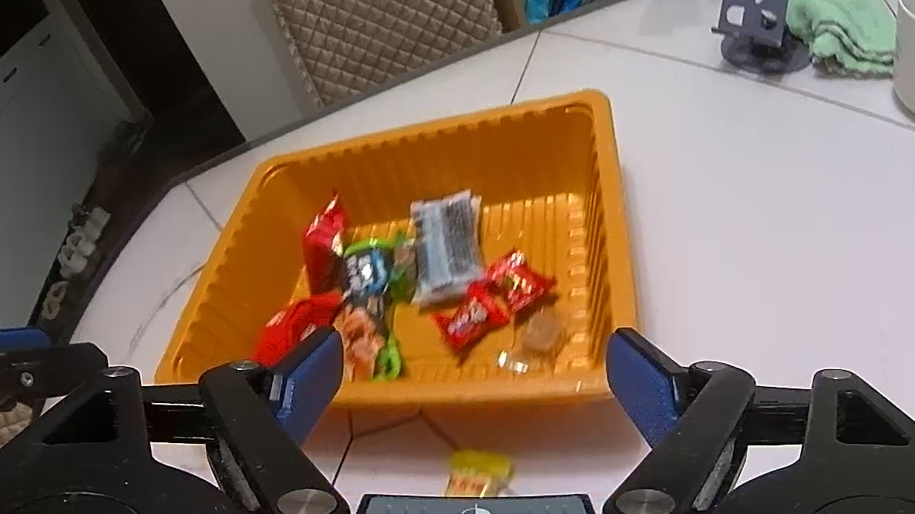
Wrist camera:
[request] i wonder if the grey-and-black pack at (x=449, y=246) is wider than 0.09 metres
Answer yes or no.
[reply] No.
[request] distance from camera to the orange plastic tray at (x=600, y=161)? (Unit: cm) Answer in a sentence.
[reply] The orange plastic tray at (x=600, y=161) lies at roughly 32.3 centimetres from the camera.
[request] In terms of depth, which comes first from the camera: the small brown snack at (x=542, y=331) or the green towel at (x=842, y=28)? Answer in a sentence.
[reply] In this photo, of the small brown snack at (x=542, y=331) and the green towel at (x=842, y=28), the one closer to the camera is the small brown snack.
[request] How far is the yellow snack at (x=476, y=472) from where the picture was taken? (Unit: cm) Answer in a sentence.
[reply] From where the picture was taken, the yellow snack at (x=476, y=472) is about 26.8 centimetres away.
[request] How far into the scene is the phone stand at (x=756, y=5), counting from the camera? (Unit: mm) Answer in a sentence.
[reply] In camera coordinates, the phone stand at (x=756, y=5) has a depth of 415 millimetres.
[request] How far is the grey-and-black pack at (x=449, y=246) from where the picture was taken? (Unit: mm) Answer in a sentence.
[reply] The range from the camera to the grey-and-black pack at (x=449, y=246) is 372 millimetres.
